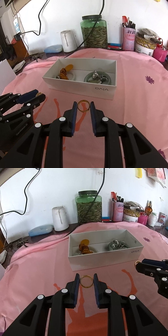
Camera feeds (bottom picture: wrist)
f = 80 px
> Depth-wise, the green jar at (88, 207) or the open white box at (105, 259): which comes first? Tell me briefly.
Going with the open white box.
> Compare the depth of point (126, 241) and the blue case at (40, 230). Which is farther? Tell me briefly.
My answer is the blue case at (40, 230).
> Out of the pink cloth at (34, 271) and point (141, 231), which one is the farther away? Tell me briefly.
It's point (141, 231).
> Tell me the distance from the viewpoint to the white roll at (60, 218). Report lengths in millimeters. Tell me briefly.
About 323 millimeters from the camera.
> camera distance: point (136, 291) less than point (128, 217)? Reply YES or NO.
YES
